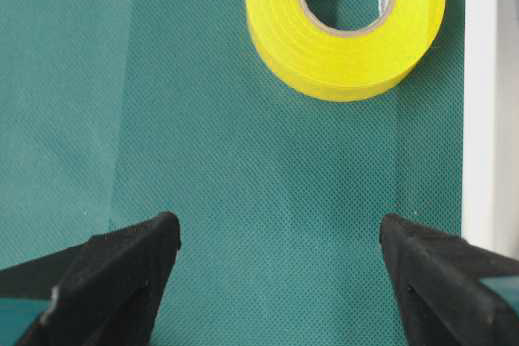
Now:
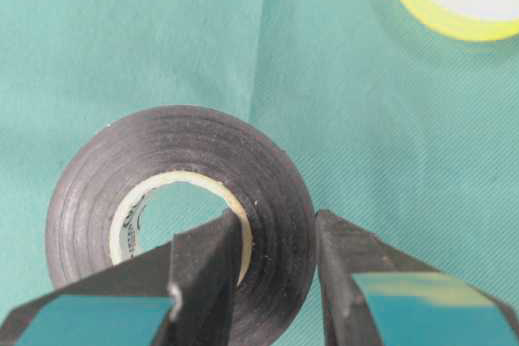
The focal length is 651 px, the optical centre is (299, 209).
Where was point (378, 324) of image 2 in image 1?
on the gripper
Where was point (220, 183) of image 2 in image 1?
moved
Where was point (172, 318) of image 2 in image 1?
on the gripper
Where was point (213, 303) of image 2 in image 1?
on the gripper
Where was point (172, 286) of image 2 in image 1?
on the gripper
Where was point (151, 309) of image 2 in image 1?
on the gripper
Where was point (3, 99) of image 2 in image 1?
out of view
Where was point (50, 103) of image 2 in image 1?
out of view
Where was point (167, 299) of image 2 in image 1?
on the gripper
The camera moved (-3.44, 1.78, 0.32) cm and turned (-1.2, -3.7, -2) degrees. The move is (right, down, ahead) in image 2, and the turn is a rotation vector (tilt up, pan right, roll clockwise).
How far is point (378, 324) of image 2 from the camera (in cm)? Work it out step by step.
Same point in image 1: it moves with the camera, so can't triangulate
Estimated depth ≈ 8.6 cm
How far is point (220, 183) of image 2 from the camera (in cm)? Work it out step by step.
Same point in image 1: it moved, so can't triangulate
Estimated depth ≈ 16.0 cm
